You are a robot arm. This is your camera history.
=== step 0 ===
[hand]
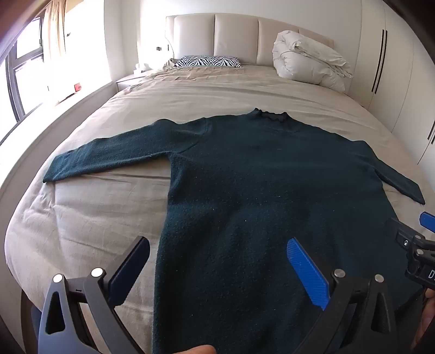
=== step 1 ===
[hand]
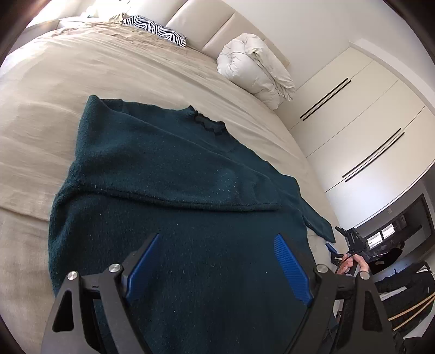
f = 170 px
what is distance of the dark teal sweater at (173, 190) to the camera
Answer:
The distance from the camera to the dark teal sweater at (173, 190) is 197 millimeters.
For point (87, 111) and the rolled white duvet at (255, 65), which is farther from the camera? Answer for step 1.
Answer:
Between point (87, 111) and the rolled white duvet at (255, 65), the greater distance from the camera belongs to the rolled white duvet at (255, 65).
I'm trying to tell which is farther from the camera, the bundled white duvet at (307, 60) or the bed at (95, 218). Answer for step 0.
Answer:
Measured from the camera, the farther of the bundled white duvet at (307, 60) and the bed at (95, 218) is the bundled white duvet.
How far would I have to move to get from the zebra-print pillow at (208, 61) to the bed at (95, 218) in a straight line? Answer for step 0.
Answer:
The zebra-print pillow at (208, 61) and the bed at (95, 218) sit about 1525 millimeters from each other.
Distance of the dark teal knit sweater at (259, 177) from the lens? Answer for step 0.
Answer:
Looking through the camera, the dark teal knit sweater at (259, 177) is about 270 millimeters away.
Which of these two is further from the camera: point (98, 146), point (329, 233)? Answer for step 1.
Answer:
Of point (98, 146) and point (329, 233), the more distant from the viewpoint is point (329, 233).
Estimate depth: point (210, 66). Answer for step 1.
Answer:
The camera is separated from point (210, 66) by 1028 millimeters.
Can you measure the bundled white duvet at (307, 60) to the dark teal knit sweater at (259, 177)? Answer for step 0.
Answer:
As the crow flies, the bundled white duvet at (307, 60) to the dark teal knit sweater at (259, 177) is 1284 millimeters.
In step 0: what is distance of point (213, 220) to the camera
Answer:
Measured from the camera, point (213, 220) is 216 millimeters away.
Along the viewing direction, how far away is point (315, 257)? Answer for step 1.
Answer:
The camera is separated from point (315, 257) by 416 millimeters.
